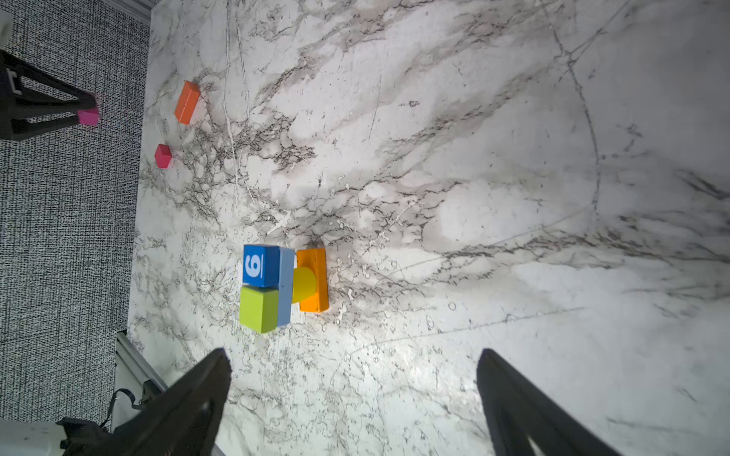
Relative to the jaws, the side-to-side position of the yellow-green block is 2.8 inches left.
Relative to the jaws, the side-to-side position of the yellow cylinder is 1.7 inches left.
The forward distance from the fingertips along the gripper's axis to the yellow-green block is 3.5 inches.
